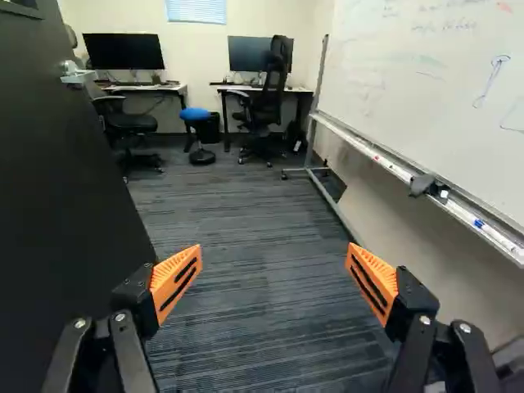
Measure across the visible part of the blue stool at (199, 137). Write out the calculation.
Physical size ≈ 61.0 cm
Edge pixels: (199, 108), (199, 164)
Size in pixels = 164 - 108 = 56 px
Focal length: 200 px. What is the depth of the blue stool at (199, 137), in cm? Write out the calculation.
Distance = focal length · physical size / size in pixels = 200 · 61.0 / 56 = 217.9 cm
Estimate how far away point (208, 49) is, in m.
2.54
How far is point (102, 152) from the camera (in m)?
0.67
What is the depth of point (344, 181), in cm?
194.6
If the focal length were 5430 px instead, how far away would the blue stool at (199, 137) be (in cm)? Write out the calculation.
Distance = focal length · physical size / size in pixels = 5430 · 61.0 / 56 = 5914.8 cm
